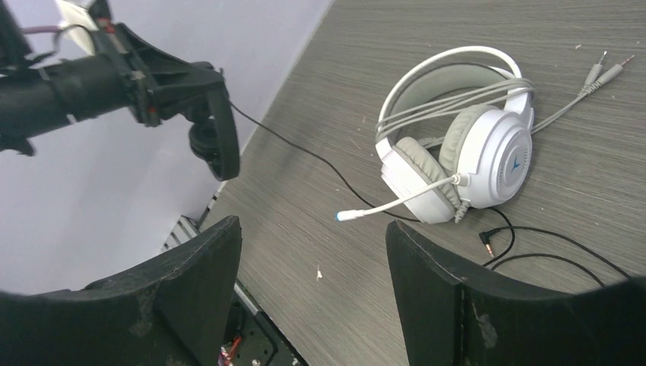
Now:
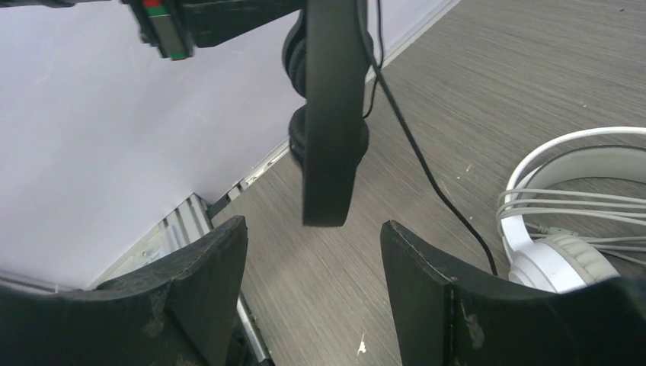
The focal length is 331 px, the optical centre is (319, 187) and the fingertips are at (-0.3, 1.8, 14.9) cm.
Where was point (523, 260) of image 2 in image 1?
[382, 164]
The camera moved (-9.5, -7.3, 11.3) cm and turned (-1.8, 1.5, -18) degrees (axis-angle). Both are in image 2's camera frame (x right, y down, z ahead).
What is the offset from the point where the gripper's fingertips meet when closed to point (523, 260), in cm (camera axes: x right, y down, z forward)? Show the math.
In image 1: (382, 164)
Lens distortion: small
Corrected for the turn = (382, 164) rotated by (1.8, -1.5, 18) degrees = (379, 173)
Parallax in x = 379 − 523 = -144 px
Pixels from centre = 379 − 319 = 60 px
Depth = (focal length × move right − pixels from centre × move ahead) ÷ parallax = (331 × (-9.5) − 60 × 11.3) ÷ (-144) = (-3144.5 − 678) ÷ (-144) = -3822.5 ÷ (-144) = 26.5 cm
Right of the camera ≈ 16.6 cm
Down from the camera ≈ 5.9 cm
From the fingertips = (right, down, depth) − fingertips = (16.6, 5.9, 26.5) − (-0.3, 1.8, 14.9) = (16.9, 4.1, 11.6) cm
Is that point where the fingertips would close? no
